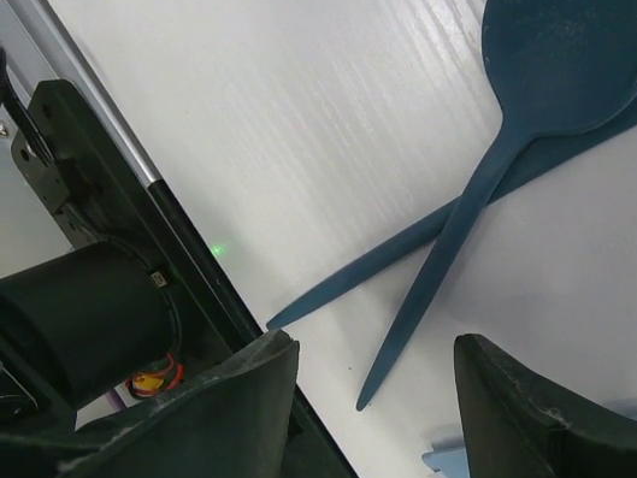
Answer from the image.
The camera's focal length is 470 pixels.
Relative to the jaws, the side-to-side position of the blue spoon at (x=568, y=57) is 4.7 cm right.
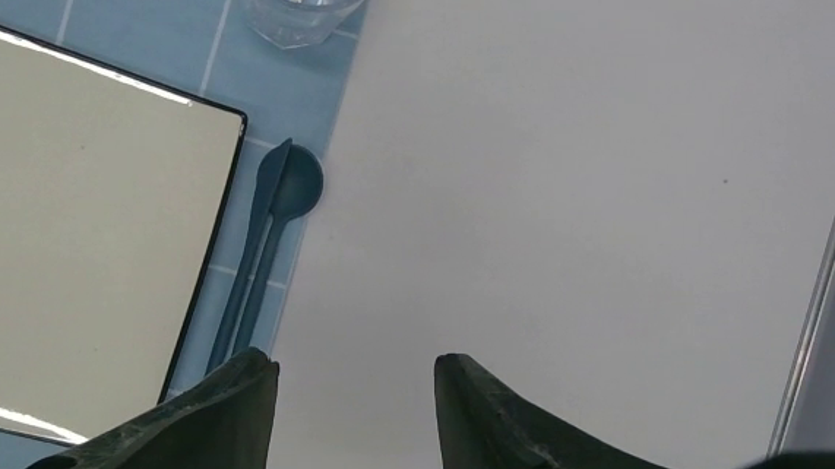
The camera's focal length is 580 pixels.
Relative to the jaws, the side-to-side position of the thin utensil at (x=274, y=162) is 5.2 cm left.
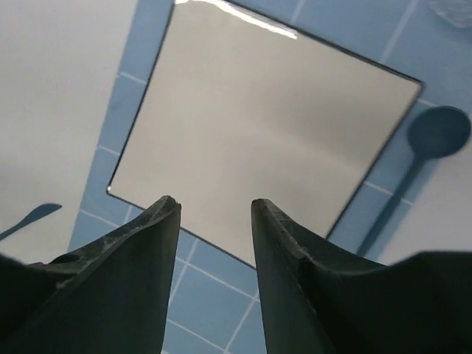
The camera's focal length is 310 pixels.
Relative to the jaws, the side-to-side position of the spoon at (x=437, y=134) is 17.8 cm right.
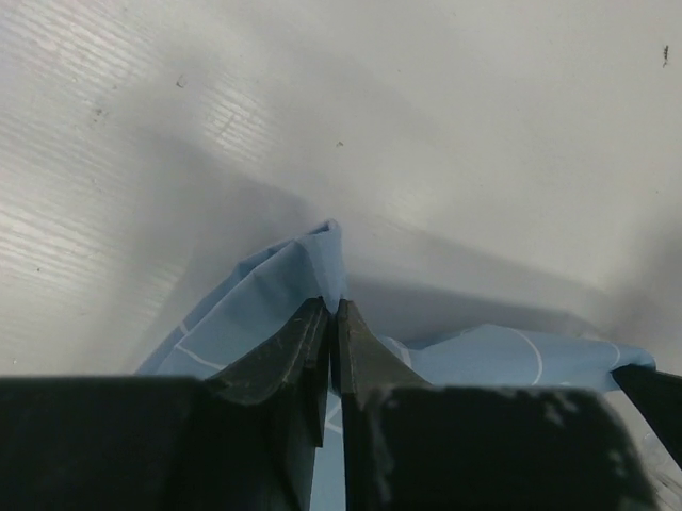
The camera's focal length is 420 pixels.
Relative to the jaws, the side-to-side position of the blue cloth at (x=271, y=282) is 2.9 cm left.
